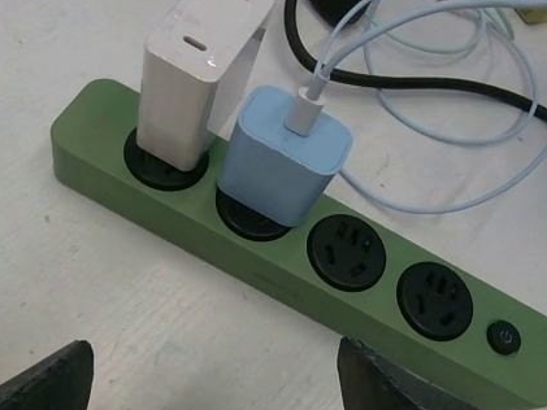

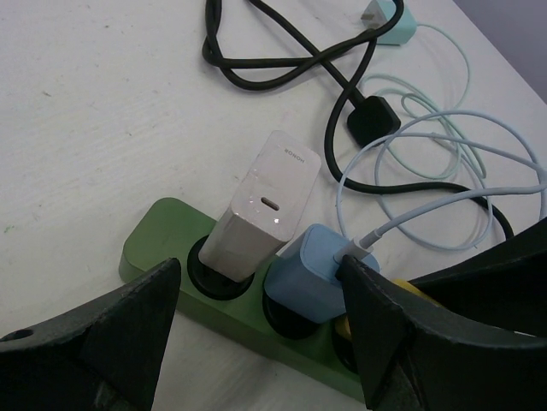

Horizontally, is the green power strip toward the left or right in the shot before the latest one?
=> right
